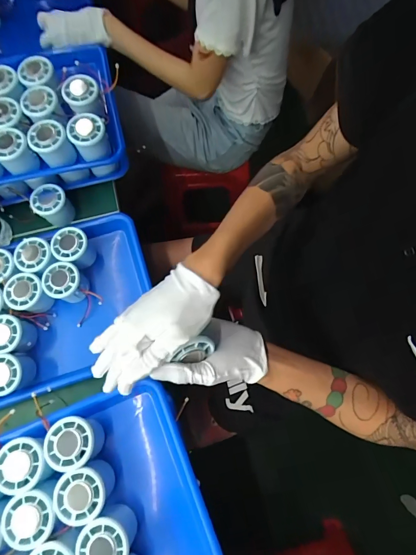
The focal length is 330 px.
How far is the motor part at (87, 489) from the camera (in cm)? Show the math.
Opposite edges: (83, 467), (83, 526)
Actual size: about 7.2 cm
Size in pixels = 526 - 467 = 59 px
Distance from the camera = focal length * actual size / size in pixels = 330 * 7.2 / 59 = 40.3 cm
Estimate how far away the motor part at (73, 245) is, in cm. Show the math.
Opposite edges: (50, 249), (95, 249)
Actual size: about 7.3 cm
Size in pixels = 95 - 50 = 45 px
Distance from the camera = focal length * actual size / size in pixels = 330 * 7.3 / 45 = 53.5 cm
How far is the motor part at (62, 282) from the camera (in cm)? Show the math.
Opposite edges: (41, 282), (88, 282)
Actual size: about 7.6 cm
Size in pixels = 88 - 41 = 47 px
Distance from the camera = focal length * actual size / size in pixels = 330 * 7.6 / 47 = 53.4 cm
